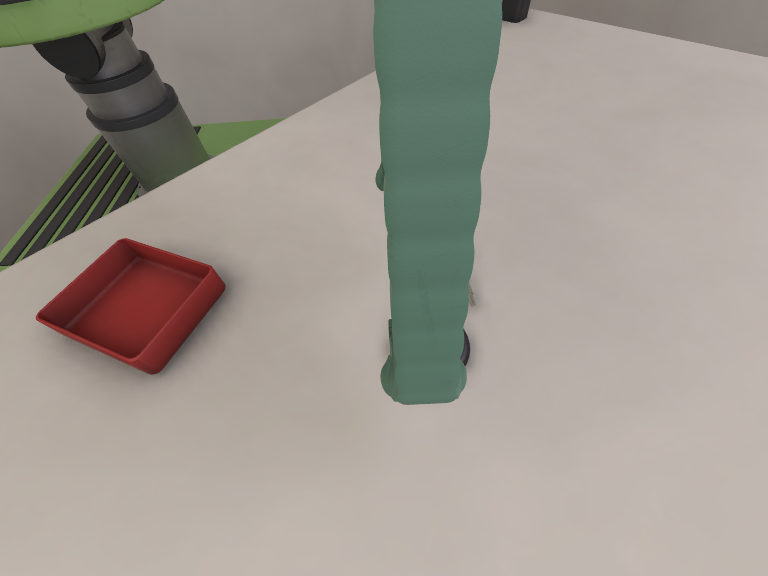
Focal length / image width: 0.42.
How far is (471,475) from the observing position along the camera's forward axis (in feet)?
0.83

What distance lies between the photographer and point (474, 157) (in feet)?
0.30

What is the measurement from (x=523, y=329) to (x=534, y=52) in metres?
0.61

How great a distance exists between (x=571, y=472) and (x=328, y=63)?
6.589ft

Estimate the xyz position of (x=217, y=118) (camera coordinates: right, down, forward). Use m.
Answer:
(-0.728, -0.741, 1.494)

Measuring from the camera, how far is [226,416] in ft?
0.95

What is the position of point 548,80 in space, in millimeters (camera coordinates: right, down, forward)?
(282, -356, 586)

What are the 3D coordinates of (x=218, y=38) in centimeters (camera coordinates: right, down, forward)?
(-64.7, -97.6, 133.6)

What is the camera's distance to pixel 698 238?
14.55 inches

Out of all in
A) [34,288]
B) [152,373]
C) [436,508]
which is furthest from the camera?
[34,288]

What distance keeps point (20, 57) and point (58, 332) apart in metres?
1.24

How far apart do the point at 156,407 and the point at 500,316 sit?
0.32 m

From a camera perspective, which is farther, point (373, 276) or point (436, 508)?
point (373, 276)

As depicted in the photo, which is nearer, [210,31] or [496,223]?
[496,223]

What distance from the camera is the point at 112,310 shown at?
356 millimetres

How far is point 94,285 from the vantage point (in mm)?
360

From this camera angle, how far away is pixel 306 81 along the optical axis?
170.6 centimetres

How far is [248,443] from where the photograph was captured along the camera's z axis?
276 mm

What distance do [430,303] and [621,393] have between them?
25.2 centimetres

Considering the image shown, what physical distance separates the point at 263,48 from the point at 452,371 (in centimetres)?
179.3

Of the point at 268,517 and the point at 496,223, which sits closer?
the point at 268,517

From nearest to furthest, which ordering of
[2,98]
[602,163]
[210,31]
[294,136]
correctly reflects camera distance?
[602,163]
[294,136]
[2,98]
[210,31]

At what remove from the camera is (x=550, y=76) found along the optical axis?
0.59 metres
